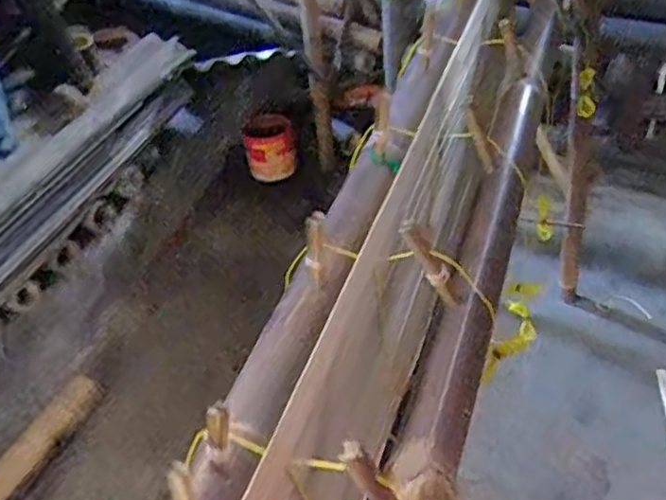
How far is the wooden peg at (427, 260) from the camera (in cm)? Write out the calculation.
Edges: (400, 227), (457, 303)
Actual size: about 7.5 cm
Apparent size = sqrt((457 - 400)^2 + (303 - 227)^2) = 95 px
Focal length: about 670 px
Distance = focal length * actual size / apparent size = 670 * 7.5 / 95 = 52.9 cm
